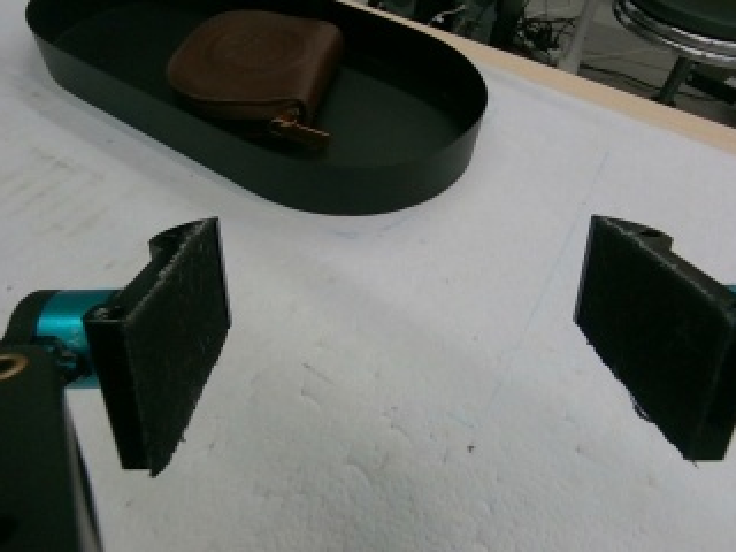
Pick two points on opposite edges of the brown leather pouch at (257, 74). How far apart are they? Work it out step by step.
Real span: about 8.3 cm
Edge pixels: (171, 61), (328, 86)
Span in pixels = sqrt((328 - 171)^2 + (86 - 61)^2) = 159 px
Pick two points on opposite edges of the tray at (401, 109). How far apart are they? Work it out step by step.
Real span: about 21.6 cm
Edge pixels: (97, 106), (484, 106)
Span in pixels = 484 - 97 = 387 px
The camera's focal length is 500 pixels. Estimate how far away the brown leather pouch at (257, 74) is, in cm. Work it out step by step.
Distance = focal length * real span / span in pixels = 500 * 8.3 / 159 = 26.1 cm
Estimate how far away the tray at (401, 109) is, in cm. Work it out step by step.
Distance = focal length * real span / span in pixels = 500 * 21.6 / 387 = 27.9 cm
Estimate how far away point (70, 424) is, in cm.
5.9
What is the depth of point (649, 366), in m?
0.090
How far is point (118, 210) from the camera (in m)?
0.230
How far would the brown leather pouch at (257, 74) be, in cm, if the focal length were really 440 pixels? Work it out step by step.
Distance = focal length * real span / span in pixels = 440 * 8.3 / 159 = 23.0 cm
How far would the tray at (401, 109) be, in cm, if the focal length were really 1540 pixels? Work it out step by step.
Distance = focal length * real span / span in pixels = 1540 * 21.6 / 387 = 86.0 cm
